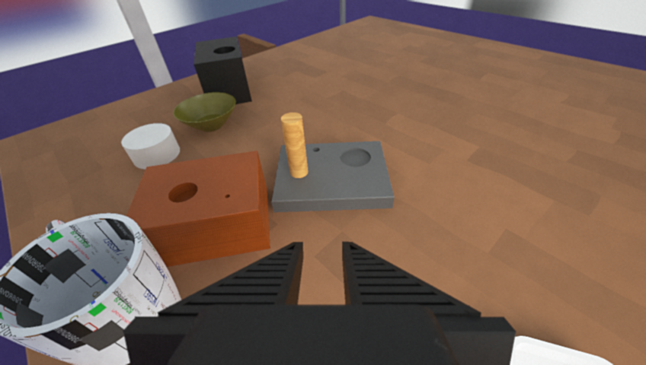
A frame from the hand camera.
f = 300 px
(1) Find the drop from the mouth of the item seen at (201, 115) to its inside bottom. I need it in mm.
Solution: About 24 millimeters
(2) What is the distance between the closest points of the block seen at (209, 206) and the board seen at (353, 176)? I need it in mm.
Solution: About 5 millimeters
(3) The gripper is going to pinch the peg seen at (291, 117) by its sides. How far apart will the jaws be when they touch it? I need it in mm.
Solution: About 19 millimeters
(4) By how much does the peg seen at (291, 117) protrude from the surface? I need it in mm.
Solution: About 64 millimeters
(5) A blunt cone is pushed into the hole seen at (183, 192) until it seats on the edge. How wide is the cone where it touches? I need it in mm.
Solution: About 23 millimeters
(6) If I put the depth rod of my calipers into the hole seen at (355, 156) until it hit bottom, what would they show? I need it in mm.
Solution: About 4 millimeters
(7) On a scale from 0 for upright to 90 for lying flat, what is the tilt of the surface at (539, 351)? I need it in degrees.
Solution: About 1 deg
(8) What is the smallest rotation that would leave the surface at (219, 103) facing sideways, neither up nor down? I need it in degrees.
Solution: About 40 deg
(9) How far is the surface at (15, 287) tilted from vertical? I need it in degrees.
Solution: About 1 deg
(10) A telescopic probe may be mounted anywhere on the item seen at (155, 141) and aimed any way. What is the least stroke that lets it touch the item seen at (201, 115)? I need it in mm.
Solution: About 14 millimeters
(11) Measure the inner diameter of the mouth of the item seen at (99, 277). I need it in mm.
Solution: About 64 millimeters
